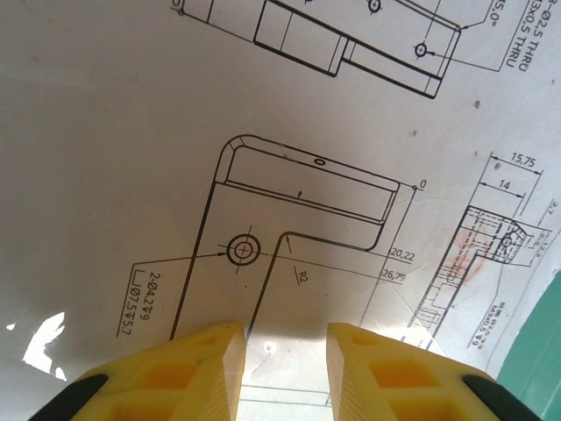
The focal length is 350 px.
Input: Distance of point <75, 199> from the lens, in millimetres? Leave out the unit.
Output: 69
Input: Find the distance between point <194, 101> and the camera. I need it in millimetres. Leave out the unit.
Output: 69
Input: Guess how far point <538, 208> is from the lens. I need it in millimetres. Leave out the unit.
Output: 102
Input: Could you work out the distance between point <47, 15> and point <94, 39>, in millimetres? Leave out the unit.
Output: 8
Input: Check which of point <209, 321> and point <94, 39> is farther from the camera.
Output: point <209, 321>
